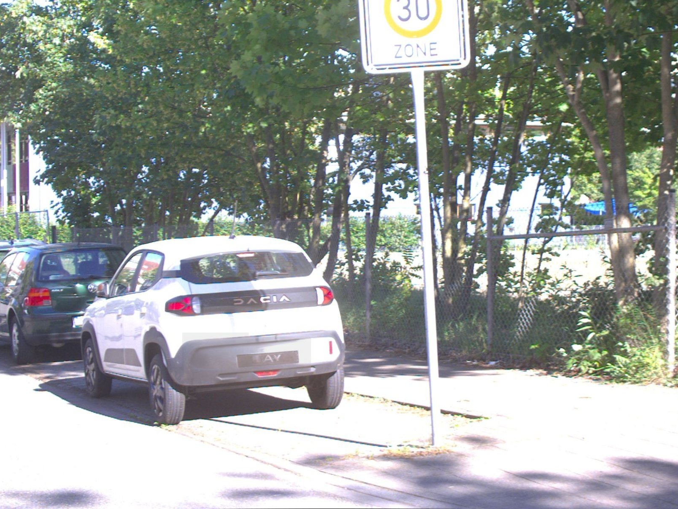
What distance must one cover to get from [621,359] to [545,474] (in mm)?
4387

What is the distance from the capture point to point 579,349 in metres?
13.5

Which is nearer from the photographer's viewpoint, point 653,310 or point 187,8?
point 653,310

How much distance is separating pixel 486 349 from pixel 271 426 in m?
4.59

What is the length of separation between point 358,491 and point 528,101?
12817 millimetres

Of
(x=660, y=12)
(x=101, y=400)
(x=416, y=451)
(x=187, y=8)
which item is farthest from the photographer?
(x=187, y=8)

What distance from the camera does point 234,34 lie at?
20.8m

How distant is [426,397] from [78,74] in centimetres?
1782

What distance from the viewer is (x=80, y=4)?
2963cm

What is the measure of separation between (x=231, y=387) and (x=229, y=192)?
55.4 feet

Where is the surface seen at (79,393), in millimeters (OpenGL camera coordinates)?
(-2606, -1382, -14544)

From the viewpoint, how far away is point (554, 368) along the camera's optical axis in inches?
536

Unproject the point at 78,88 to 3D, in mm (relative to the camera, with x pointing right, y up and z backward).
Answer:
(-5001, 3171, -27849)

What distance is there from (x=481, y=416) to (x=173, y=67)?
14.3 meters

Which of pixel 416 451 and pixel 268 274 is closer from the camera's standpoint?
pixel 416 451

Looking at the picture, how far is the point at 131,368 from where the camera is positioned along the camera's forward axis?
42.5 feet

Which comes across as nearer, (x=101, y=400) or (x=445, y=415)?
(x=445, y=415)

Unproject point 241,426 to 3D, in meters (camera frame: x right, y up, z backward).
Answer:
(-0.77, -1.35, -11.48)

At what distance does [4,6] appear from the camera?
2918 centimetres

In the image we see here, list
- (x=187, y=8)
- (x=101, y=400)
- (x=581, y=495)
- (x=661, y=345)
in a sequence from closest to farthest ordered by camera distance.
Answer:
(x=581, y=495) → (x=661, y=345) → (x=101, y=400) → (x=187, y=8)

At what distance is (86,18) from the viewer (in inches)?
1222

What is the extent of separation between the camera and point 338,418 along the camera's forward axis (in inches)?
462

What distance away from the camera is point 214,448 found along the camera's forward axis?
10.5 m
